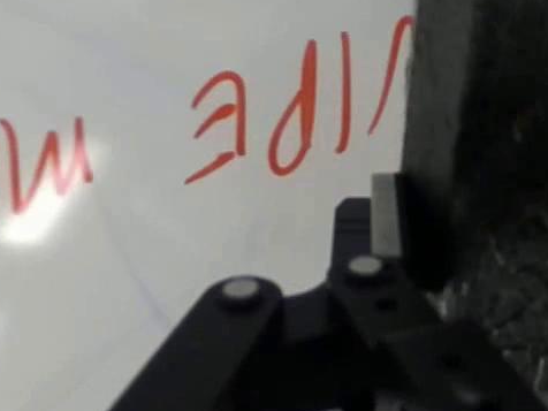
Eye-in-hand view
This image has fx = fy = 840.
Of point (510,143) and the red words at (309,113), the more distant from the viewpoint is the red words at (309,113).
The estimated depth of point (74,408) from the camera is 26.3 cm.
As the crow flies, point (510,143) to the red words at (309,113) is 11.0 cm.
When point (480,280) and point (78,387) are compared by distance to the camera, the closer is point (480,280).
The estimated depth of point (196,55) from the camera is 24.0 cm.
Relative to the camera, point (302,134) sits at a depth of 24.8 cm.
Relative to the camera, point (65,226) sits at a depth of 24.9 cm.
